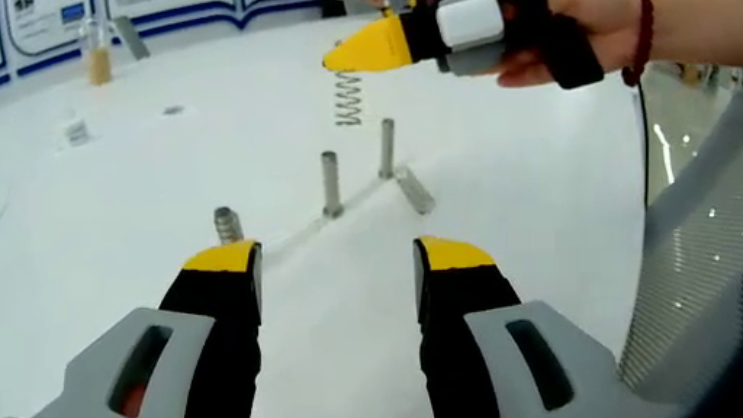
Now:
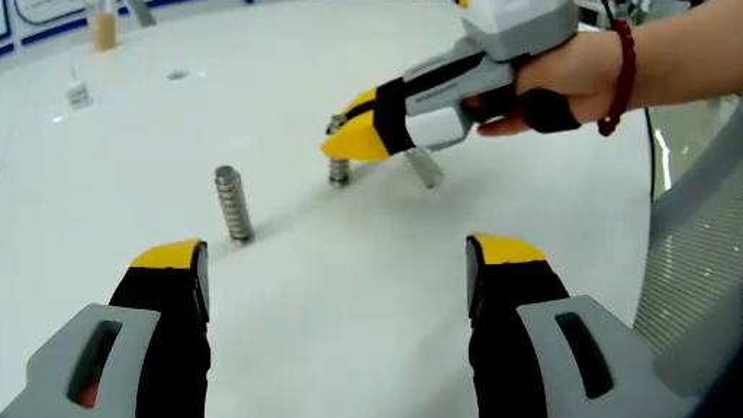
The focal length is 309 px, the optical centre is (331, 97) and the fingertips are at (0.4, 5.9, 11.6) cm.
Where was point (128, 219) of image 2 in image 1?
[134, 256]
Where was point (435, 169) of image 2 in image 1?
[426, 195]
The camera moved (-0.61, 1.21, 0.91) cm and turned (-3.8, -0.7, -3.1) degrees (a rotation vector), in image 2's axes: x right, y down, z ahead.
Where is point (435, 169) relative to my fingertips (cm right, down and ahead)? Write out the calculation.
Same point in image 1: (426, 195)
Lens distortion: small
Without the rotation = (426, 195) rotated by (3.8, 0.7, 3.1) degrees = (423, 178)
Parallax in x = 423 - 435 = -12 px
Pixels from centre = 423 - 331 = 92 px
Depth = (focal length * move right - pixels from centre * move ahead) / parallax = (309 * (-0.61) - 92 * 0.91) / (-12) = (-188.49 - 83.72) / (-12) = -272.21 / (-12) = 22.7 cm
Right of the camera ~ 8.1 cm
Down from the camera ~ 5.7 cm
Offset = (right, down, depth) - fingertips = (8.1, 5.7, 22.7) - (0.4, 5.9, 11.6) = (7.7, -0.2, 11.1) cm
Between the fingers? no
